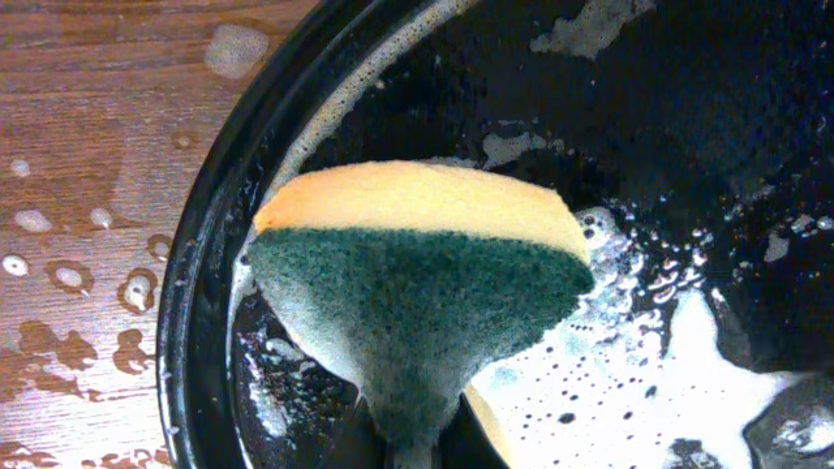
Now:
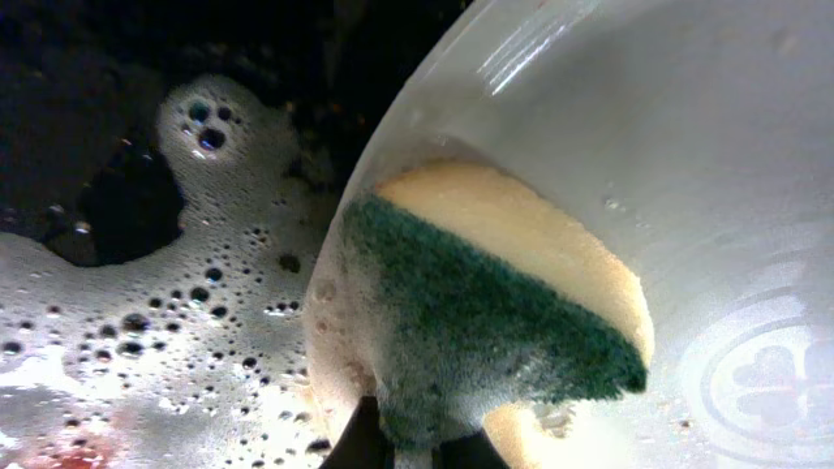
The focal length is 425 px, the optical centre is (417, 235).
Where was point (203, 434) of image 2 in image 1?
[512, 380]
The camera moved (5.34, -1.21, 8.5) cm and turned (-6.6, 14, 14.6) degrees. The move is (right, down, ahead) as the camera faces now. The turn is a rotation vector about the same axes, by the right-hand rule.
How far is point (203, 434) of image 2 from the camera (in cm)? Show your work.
Match in image 1: (512, 380)
Lens distortion: small
Corrected for the turn = (512, 380) rotated by (6.6, -14, -14.6) degrees = (432, 310)
Shift in x = 432 − 203 = 229 px
Pixels from centre = 432 − 417 = 15 px
Depth = (focal length × move right − pixels from centre × move ahead) / shift = (425 × 5.34 − 15 × 8.5) / 229 = (2269.5 − 127.5) / 229 = 2142 / 229 = 9.4 cm
